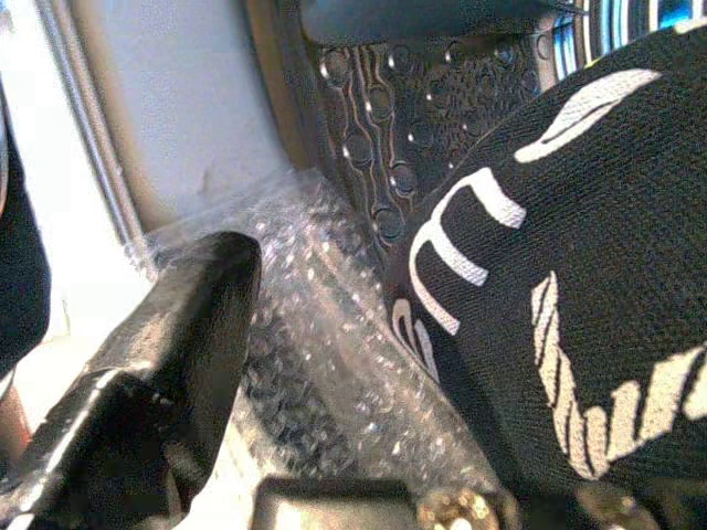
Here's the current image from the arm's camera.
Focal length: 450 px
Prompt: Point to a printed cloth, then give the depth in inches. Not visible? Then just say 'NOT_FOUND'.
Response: (574, 287), 3.1 in

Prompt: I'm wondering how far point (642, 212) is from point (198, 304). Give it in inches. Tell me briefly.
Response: Close to 2.8 in.

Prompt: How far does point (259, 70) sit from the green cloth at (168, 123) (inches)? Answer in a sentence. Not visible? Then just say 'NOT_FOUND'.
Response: NOT_FOUND

